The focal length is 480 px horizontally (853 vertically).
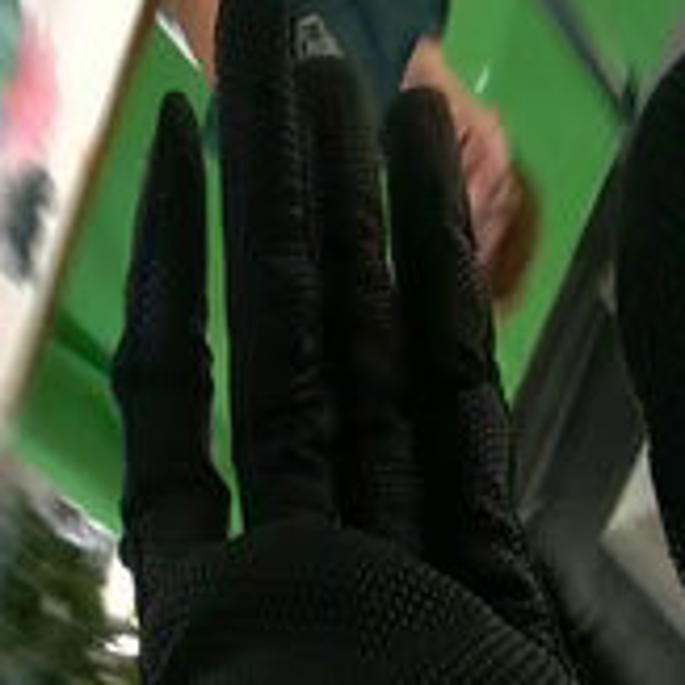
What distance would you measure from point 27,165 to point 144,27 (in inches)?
6.19

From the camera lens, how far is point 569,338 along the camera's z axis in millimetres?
3164

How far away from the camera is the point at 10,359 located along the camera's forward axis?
380 millimetres

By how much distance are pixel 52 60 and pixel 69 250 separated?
6.78 inches

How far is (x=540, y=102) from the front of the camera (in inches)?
60.82

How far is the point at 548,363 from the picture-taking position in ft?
10.570

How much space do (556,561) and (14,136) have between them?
3133 mm

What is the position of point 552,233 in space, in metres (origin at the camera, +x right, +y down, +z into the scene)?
(0.735, -0.216, 1.679)

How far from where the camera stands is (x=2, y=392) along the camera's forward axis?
387 mm

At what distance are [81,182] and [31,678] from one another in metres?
2.515

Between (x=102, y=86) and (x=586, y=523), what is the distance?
293.2cm

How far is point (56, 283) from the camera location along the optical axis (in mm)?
424

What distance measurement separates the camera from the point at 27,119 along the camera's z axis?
263 millimetres

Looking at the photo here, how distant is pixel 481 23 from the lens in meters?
1.428

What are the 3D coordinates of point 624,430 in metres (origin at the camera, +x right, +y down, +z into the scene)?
(1.520, 0.268, 2.605)

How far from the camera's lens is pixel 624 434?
2600 mm

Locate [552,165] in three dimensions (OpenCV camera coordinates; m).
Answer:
(0.712, -0.338, 1.623)

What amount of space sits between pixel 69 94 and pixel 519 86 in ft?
4.818

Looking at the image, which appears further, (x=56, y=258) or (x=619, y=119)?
(x=619, y=119)
